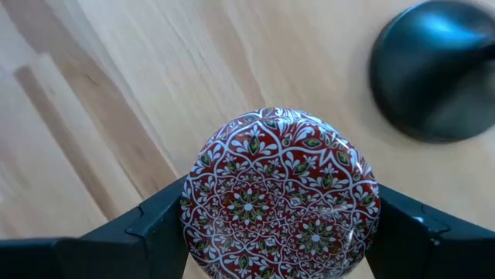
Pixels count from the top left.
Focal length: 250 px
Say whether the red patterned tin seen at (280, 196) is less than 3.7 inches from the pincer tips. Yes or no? yes
